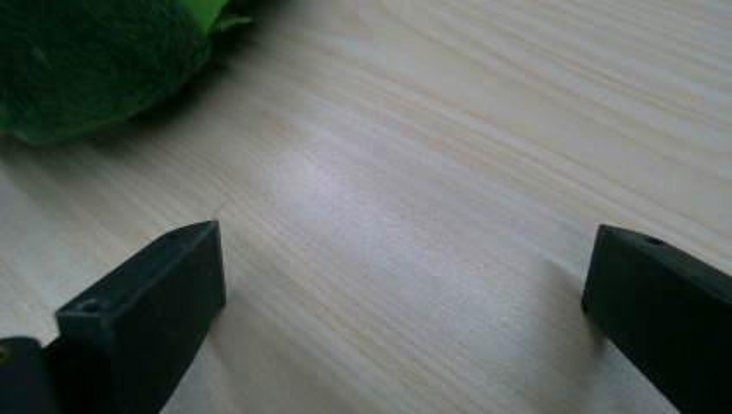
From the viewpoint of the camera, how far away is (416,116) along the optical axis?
125 mm

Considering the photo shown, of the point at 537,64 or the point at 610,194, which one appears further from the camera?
the point at 537,64

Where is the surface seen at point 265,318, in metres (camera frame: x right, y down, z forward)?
(-0.025, 0.028, 0.095)

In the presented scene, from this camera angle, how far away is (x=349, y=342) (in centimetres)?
9.2

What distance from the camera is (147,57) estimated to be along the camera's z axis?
0.338 feet

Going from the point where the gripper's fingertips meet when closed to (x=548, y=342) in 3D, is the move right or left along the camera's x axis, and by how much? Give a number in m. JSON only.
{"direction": "right", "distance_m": 0.036}

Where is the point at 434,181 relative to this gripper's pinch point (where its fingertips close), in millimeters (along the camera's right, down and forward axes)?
(12, -14, 1)

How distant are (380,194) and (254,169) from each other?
40mm

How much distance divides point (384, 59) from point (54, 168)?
0.373 feet

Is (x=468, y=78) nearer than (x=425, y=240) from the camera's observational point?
No

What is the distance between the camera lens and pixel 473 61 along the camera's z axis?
0.137m

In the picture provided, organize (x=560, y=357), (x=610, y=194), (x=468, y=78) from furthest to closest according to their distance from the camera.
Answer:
(x=468, y=78) → (x=610, y=194) → (x=560, y=357)

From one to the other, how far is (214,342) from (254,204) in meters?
0.039

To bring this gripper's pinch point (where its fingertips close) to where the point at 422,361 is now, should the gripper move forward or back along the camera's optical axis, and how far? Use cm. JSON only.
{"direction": "back", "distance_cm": 2.2}

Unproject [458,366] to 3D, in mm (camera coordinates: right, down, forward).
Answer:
(22, 38, 90)

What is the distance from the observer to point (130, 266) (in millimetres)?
61

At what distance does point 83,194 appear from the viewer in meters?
0.111

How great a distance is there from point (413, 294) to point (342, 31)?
0.340 ft

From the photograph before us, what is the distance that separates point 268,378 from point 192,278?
0.116 ft

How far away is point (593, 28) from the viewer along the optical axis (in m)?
0.145

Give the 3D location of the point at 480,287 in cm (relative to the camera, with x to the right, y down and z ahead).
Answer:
(3.0, 2.1, 9.9)

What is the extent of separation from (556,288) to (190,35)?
0.417 feet

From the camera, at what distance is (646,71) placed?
0.439 ft

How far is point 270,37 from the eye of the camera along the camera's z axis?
143mm

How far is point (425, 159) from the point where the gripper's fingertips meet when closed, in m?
0.024

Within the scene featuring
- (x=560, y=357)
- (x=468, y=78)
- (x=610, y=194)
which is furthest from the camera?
(x=468, y=78)

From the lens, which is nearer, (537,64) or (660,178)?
(660,178)
